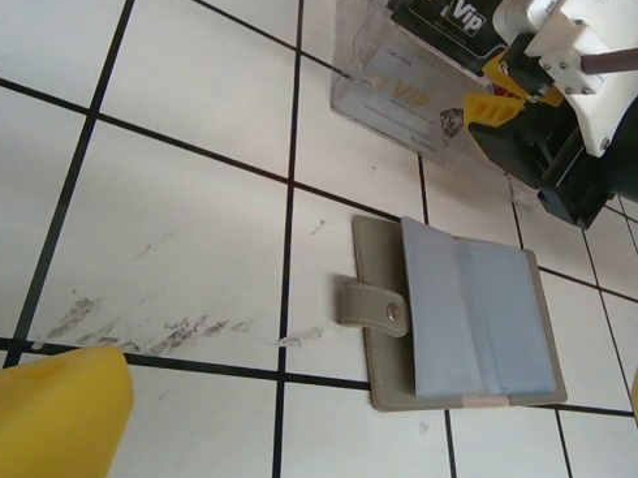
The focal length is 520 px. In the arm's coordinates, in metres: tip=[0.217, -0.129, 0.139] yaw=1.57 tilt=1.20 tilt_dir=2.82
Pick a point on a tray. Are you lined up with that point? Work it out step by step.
Tray: pixel (391, 64)
Spot straight below the gripper: (140, 455)
Gap right in the picture: about 0.076 m
Gap up in the picture: about 0.208 m
Picture right, in the arm's axes = (cos(yaw), sin(yaw)) = (cos(1.57), sin(1.57)) = (0.001, 1.000)
Picture up, in the arm's axes = (-sin(yaw), cos(yaw)) = (-1.000, 0.001)
Move = gap right * picture right + gap up * picture up = 0.076 * (0.001, 1.000) + 0.208 * (-1.000, 0.001) = (-0.208, 0.076) m
Goal = tip + move = (0.217, -0.129) + (-0.208, 0.076) = (0.009, -0.053) m
Distance to move = sqrt((-0.208)^2 + 0.076^2) = 0.221 m
Lined up (within 0.02 m)? 0.221 >= 0.02, so no
